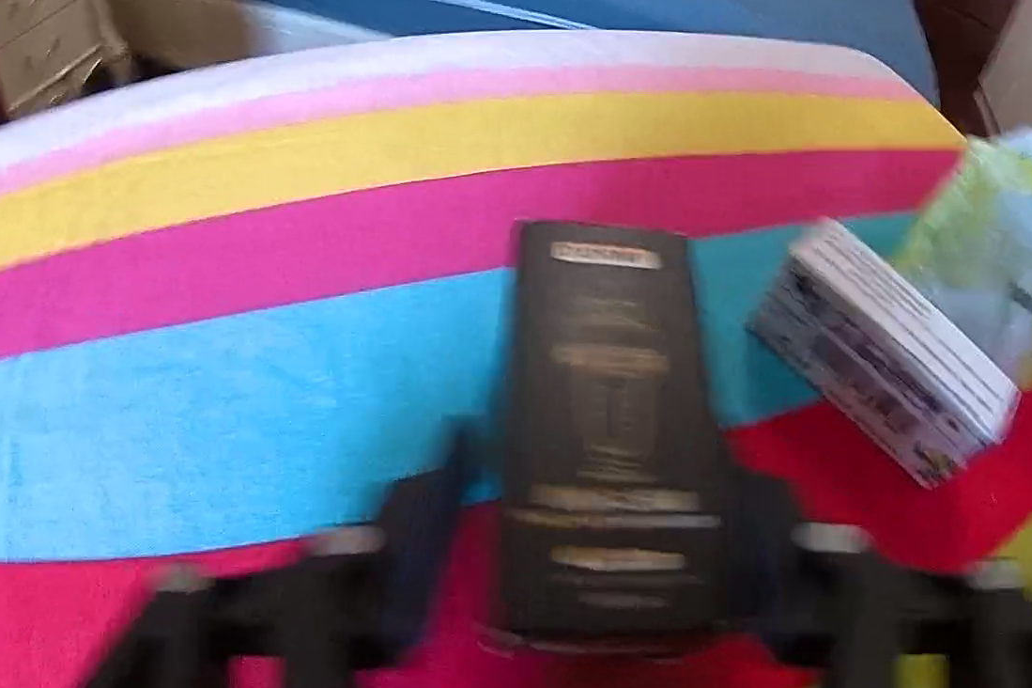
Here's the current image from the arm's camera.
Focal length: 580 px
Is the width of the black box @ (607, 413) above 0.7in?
yep
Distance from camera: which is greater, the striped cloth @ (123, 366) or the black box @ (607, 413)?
the striped cloth
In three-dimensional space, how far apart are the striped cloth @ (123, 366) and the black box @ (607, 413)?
134mm
